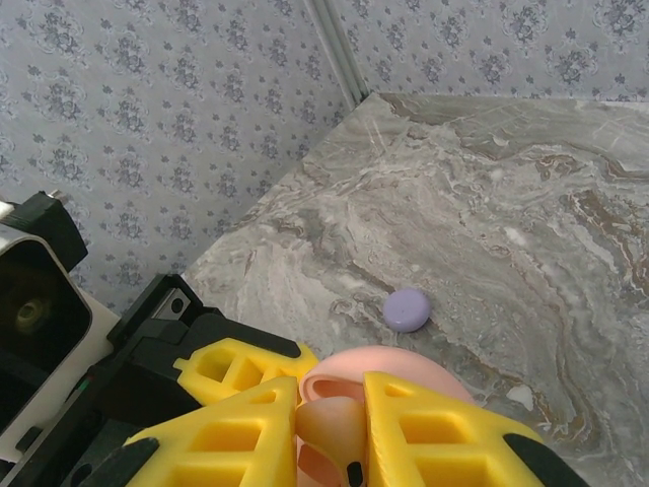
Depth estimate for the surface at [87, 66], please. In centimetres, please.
approximately 55.2 centimetres
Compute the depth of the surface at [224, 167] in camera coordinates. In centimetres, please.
approximately 73.1 centimetres
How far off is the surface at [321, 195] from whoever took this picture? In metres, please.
approximately 0.646 metres
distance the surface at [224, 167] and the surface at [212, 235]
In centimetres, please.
approximately 13.0 centimetres
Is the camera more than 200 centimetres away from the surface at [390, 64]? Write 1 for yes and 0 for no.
0
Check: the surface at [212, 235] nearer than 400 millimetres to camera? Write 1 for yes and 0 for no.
0
